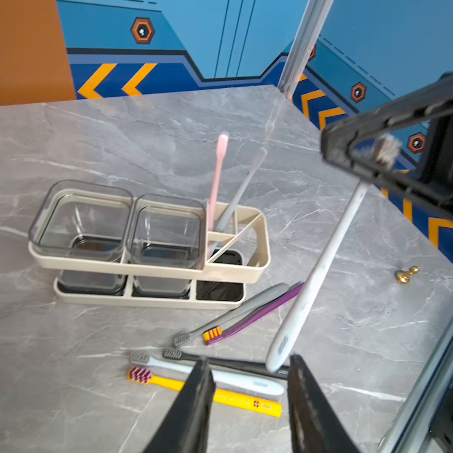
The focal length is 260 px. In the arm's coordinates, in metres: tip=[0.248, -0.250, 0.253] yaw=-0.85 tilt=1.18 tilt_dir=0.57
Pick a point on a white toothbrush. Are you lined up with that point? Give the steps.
White toothbrush: at (222, 224)
Where the gripper would land if lowered straight down: (178, 420)
Offset right in the picture: about 0.008 m
Offset up in the picture: about 0.166 m
Picture right, in the arm's axes = (cos(yaw), sin(yaw)) = (cos(-0.85), sin(-0.85)) = (0.660, -0.751)
Picture up, in the arm's axes = (-sin(yaw), cos(yaw)) = (0.751, 0.660)
Move = offset right * picture right + offset up * picture up = 0.008 * (0.660, -0.751) + 0.166 * (0.751, 0.660) = (0.130, 0.104) m
New position = tip + move = (0.248, -0.250) + (0.130, 0.104) = (0.378, -0.146) m
Distance to move = sqrt(0.130^2 + 0.104^2) = 0.166 m
Lined up (within 0.02 m)? 0.166 >= 0.02, so no
